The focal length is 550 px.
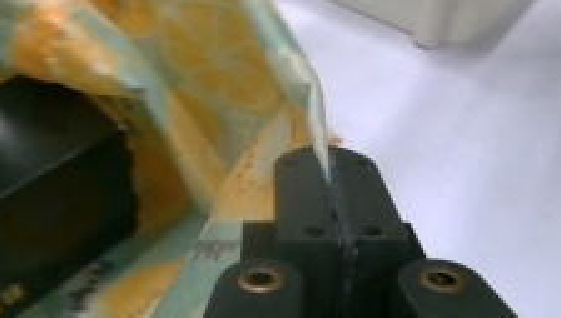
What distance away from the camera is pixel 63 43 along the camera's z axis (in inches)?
6.47

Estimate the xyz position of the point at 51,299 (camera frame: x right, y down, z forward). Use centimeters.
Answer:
(-7.9, 4.8, 18.5)

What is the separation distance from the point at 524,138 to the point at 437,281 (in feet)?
0.74

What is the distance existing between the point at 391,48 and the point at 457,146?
8.3 cm

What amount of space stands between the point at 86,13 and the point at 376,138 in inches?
5.77

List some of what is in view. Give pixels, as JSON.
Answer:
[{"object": "lemon-print fabric bag", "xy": [151, 46]}]

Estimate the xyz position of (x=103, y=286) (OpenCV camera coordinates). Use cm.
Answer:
(-6.3, 4.5, 19.1)

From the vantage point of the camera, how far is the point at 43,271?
0.18 meters

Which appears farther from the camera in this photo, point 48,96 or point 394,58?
point 394,58

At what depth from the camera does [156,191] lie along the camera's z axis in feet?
0.66

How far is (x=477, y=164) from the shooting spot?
10.09 inches

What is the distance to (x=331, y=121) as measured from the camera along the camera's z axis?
0.887 feet

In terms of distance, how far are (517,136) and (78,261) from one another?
21.1 cm

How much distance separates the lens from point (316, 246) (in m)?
0.08

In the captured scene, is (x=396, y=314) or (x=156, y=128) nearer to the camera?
(x=396, y=314)

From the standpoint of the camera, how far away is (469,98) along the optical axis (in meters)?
0.29

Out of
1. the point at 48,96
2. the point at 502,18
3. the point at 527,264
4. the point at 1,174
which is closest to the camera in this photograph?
the point at 1,174

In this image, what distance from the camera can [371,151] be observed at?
256mm
